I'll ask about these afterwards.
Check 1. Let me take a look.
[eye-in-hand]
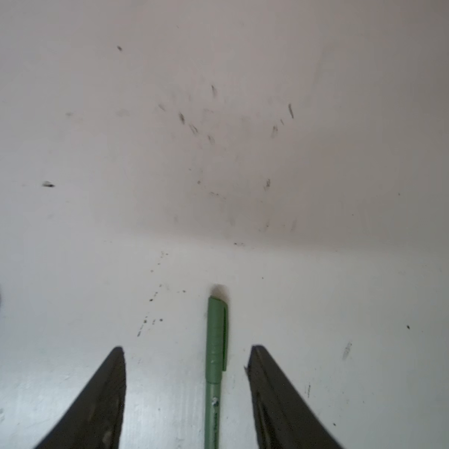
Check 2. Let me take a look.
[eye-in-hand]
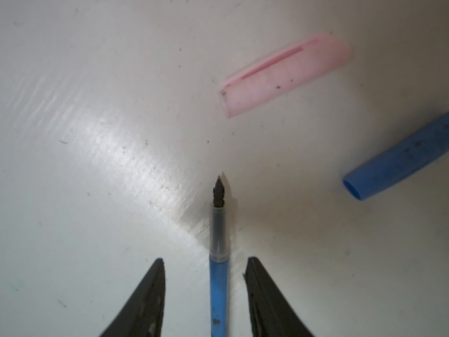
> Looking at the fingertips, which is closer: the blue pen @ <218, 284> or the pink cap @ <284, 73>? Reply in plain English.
Given the blue pen @ <218, 284> and the pink cap @ <284, 73>, the closer one to the gripper is the blue pen.
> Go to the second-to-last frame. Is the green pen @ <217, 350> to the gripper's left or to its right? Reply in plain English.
The green pen @ <217, 350> lies to the gripper's right.
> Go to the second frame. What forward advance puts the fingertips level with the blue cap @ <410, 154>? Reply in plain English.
For the fingertips to be even with the blue cap @ <410, 154>, the arm must advance 1.9 cm.
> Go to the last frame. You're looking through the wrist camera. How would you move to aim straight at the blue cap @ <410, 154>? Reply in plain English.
Lining up the fingers on the blue cap @ <410, 154> means moving them 9.7 cm right and 4.8 cm up.
